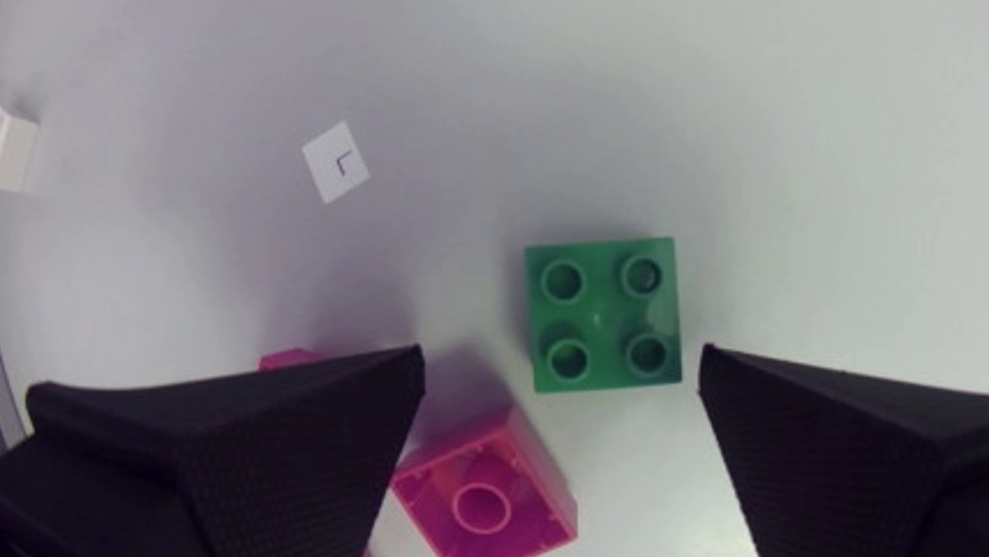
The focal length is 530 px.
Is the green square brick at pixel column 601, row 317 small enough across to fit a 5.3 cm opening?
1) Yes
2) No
1) Yes

